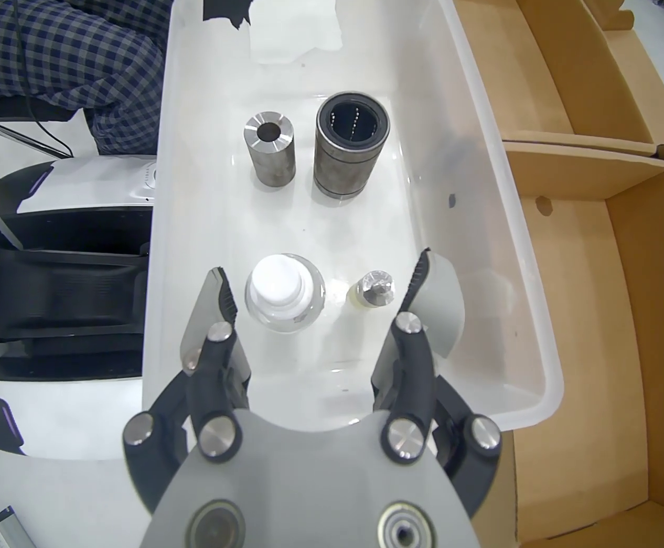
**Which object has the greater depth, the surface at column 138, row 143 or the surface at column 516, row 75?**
The surface at column 138, row 143

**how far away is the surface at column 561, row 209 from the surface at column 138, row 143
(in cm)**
71cm

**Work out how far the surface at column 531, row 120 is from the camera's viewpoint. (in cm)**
27cm

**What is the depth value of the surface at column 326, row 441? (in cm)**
6cm

